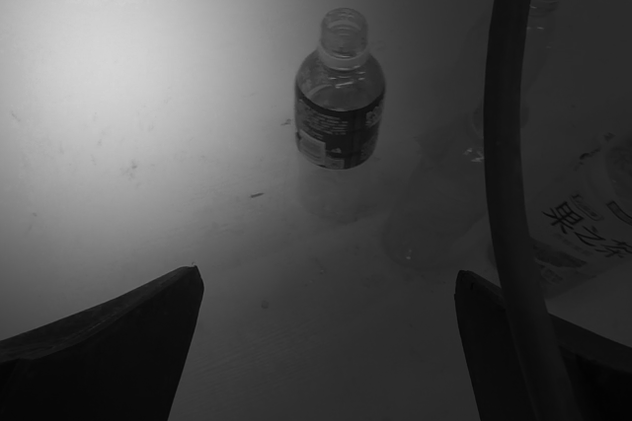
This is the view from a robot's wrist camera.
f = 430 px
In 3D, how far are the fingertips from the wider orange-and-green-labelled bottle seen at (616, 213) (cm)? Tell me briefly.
22.0 cm.
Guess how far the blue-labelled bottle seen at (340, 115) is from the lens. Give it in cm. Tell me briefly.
Estimated at 27.3 cm.
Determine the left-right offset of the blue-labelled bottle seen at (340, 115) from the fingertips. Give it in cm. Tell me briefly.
Around 0.3 cm to the right.
